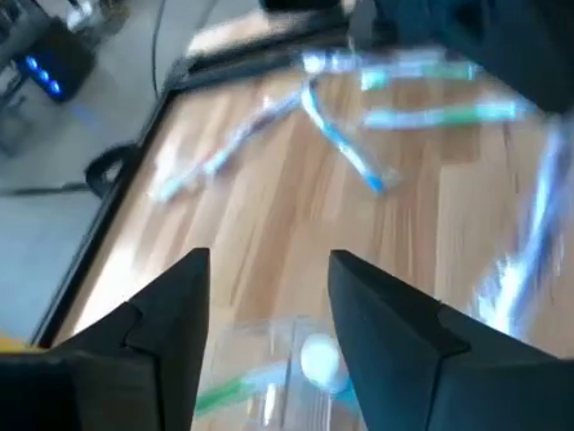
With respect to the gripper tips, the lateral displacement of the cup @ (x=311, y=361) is 0.04 m right.
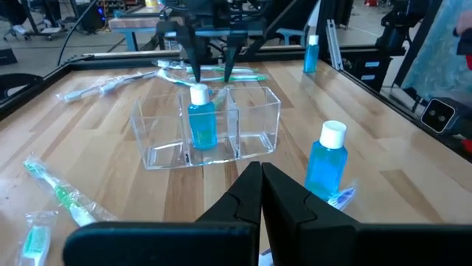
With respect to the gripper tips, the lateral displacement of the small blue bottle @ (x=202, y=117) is 0.06 m left.
